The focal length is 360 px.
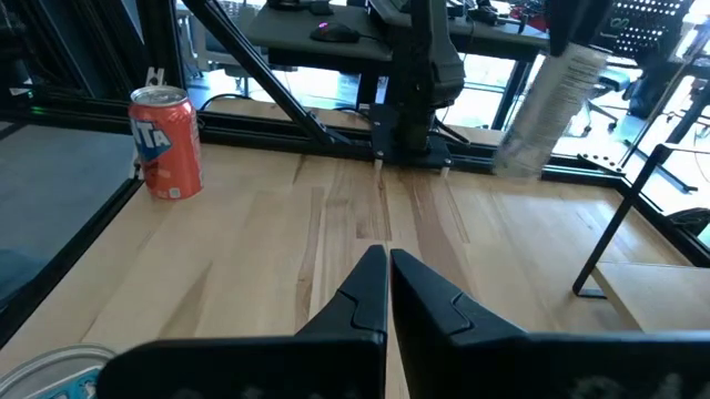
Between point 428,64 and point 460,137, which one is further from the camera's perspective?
point 460,137

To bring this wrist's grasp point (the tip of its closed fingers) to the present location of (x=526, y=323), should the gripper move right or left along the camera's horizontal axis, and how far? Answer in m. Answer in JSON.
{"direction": "right", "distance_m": 0.155}

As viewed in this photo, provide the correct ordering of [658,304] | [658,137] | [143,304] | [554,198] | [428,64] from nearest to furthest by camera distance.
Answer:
1. [143,304]
2. [658,304]
3. [428,64]
4. [554,198]
5. [658,137]

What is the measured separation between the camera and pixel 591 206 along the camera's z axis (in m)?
0.560

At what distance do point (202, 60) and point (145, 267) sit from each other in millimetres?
1820

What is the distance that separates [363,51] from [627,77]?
3366 mm

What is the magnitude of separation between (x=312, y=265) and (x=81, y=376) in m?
0.205

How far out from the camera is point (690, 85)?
10.038 ft

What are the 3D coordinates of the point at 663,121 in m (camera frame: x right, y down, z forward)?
(2.726, -0.719, 3.218)

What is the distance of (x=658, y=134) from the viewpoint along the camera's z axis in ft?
10.244

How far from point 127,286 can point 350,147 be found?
350 millimetres

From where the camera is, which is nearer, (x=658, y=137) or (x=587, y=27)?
(x=587, y=27)

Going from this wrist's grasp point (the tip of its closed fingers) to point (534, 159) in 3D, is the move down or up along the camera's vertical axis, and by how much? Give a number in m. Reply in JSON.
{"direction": "up", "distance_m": 0.064}

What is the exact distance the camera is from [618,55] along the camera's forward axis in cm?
199.5

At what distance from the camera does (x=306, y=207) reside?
18.23 inches

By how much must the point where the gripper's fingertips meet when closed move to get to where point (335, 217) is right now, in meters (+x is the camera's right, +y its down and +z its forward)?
(-0.044, 0.003, 0.345)

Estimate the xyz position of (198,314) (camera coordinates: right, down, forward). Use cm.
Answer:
(-14.7, 10.1, 31.9)

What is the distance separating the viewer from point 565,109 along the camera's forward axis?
0.349 m

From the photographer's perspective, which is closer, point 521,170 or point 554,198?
point 521,170

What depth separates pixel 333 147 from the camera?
0.568 meters

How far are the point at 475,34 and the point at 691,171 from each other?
3031 mm

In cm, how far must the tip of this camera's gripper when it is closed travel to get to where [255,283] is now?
28.0

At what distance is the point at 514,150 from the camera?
390 mm

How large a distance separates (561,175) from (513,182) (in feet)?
0.306

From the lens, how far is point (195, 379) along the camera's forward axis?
0.035m

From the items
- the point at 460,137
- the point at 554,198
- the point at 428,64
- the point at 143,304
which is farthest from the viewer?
the point at 460,137

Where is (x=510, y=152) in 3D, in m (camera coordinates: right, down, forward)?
(0.162, -0.053, 0.393)
